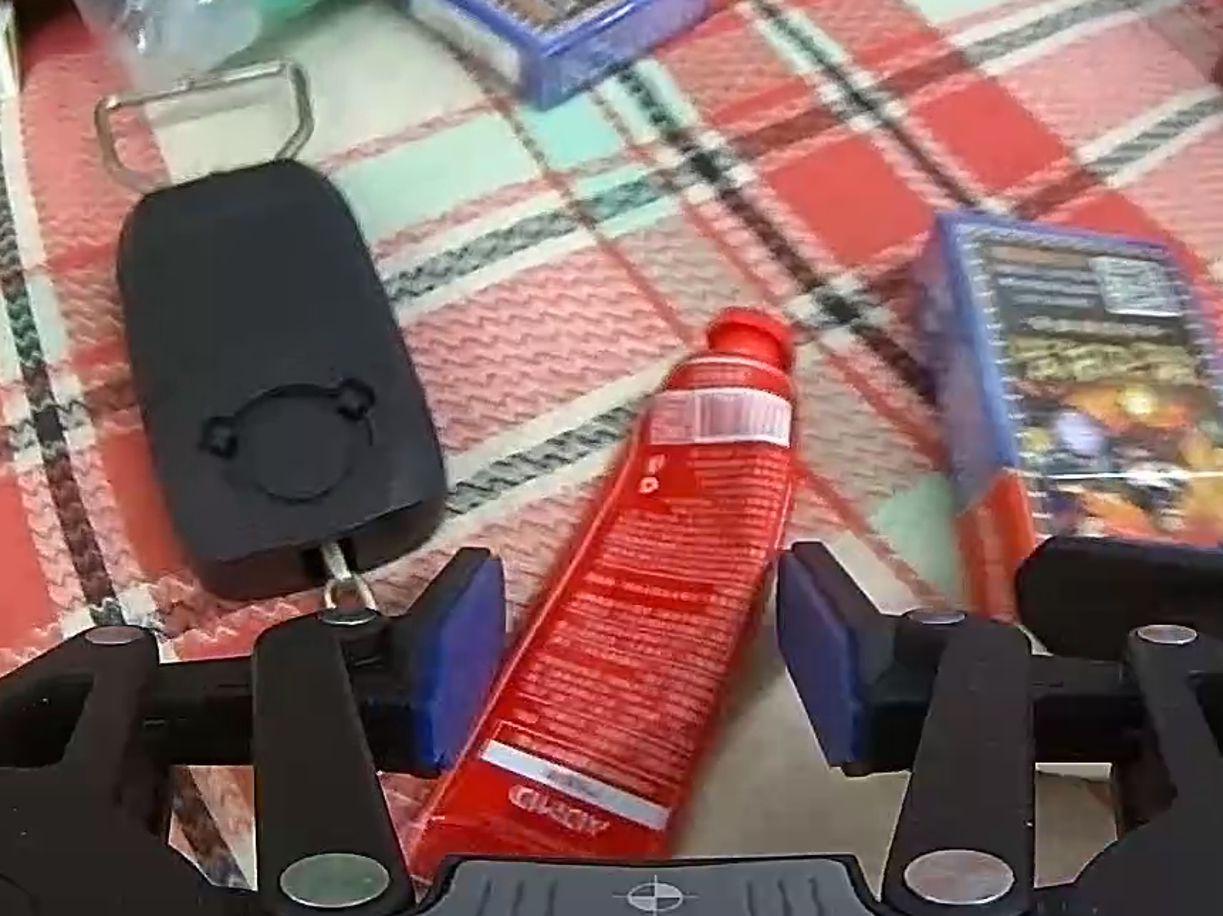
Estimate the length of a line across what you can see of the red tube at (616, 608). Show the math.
Actual span ≈ 3.1 cm
Edge pixels: (556, 575), (729, 670)
Span in pixels = √((729 − 556)² + (670 − 575)²) = 197 px
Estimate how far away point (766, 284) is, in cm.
22.0
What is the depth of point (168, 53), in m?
0.220
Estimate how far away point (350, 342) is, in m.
0.178
